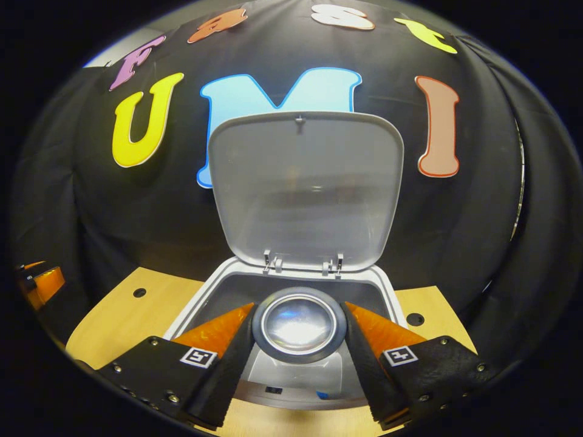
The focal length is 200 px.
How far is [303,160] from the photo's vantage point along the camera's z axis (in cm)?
16.8

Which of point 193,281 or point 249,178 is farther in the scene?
point 193,281

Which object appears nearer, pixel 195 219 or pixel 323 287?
pixel 323 287

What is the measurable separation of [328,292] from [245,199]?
0.166 metres

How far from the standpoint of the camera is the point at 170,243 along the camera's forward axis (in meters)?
0.495

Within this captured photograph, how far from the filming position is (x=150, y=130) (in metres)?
0.353

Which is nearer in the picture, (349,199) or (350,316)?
(350,316)

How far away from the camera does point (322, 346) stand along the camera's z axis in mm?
93

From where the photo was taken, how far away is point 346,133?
5.84 inches

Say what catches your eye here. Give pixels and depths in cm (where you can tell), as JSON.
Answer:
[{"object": "wooden desktop", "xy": [108, 315]}, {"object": "desktop garbage bin", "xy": [212, 291], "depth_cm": 19.0}, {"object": "pop can", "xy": [299, 325], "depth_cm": 10.7}]

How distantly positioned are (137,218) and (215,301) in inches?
19.82

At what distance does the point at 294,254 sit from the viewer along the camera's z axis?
8.89 inches

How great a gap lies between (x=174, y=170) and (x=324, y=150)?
1.318ft

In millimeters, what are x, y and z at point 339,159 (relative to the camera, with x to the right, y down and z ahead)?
(42, -60, 161)

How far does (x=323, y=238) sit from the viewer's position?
8.13 inches

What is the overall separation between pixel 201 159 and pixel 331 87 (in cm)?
32.4

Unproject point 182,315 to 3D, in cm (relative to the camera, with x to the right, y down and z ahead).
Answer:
(-10.5, 10.4, 14.1)

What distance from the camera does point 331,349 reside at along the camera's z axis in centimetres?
9.3
